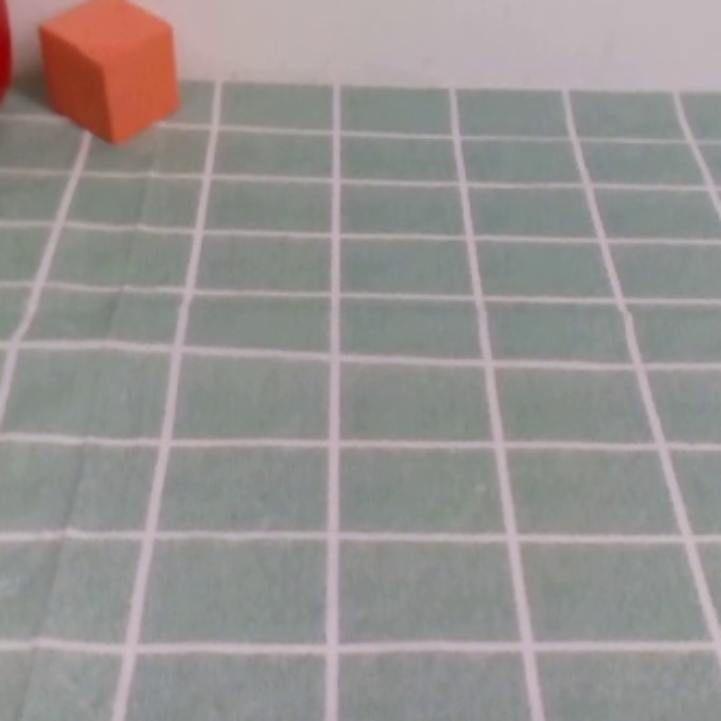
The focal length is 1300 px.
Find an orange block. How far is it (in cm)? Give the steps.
Pixel: (109, 50)
Edge pixels: (47, 76), (173, 58)
Apparent size = sqrt((173 - 47)^2 + (76 - 58)^2) = 127 px
Actual size ≈ 4.9 cm
Depth = focal length * actual size / apparent size = 1300 * 4.9 / 127 = 50.2 cm
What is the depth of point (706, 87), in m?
0.582
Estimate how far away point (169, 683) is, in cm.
31.2
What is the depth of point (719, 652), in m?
0.334
